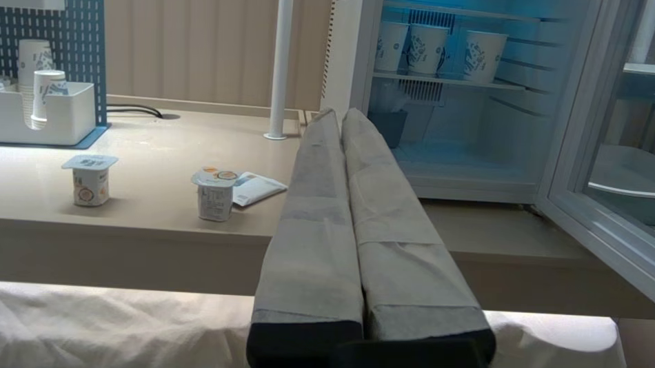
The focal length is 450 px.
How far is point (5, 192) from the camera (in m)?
0.667
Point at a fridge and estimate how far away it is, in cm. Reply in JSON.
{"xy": [531, 60], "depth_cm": 80.2}
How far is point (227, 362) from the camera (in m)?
0.815
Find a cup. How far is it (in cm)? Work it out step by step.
Location: (485, 43)
Endpoints: (480, 82), (487, 32)
Apparent size = √((487 - 480)² + (82 - 32)²) = 50 px
Physical size ≈ 8.7 cm
Distance = focal length × physical size / apparent size = 450 × 8.7 / 50 = 78.3 cm
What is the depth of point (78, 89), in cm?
91.6
